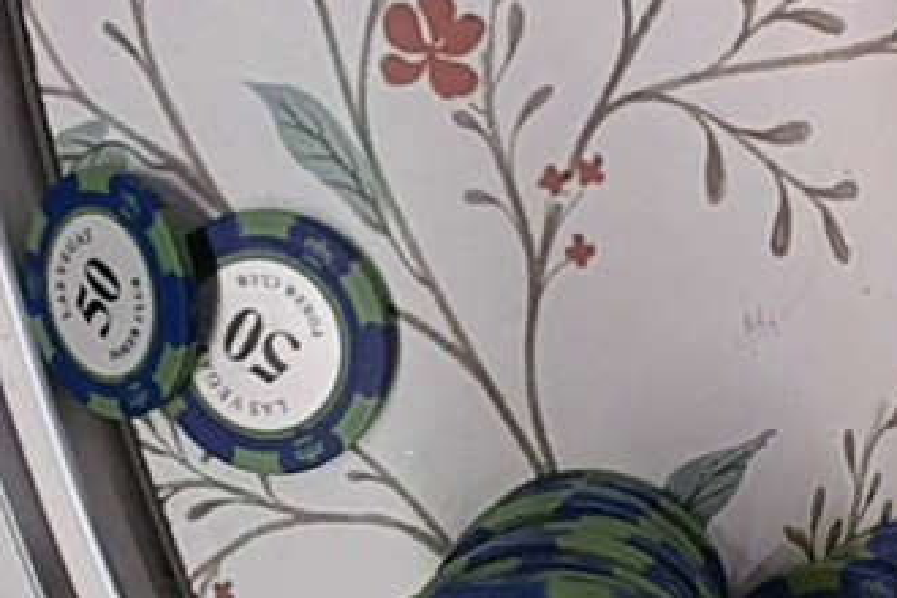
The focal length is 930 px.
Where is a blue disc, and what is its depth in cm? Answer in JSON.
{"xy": [292, 387], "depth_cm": 13.2}
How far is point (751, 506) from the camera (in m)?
0.13
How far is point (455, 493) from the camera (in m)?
0.13
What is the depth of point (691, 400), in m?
0.13
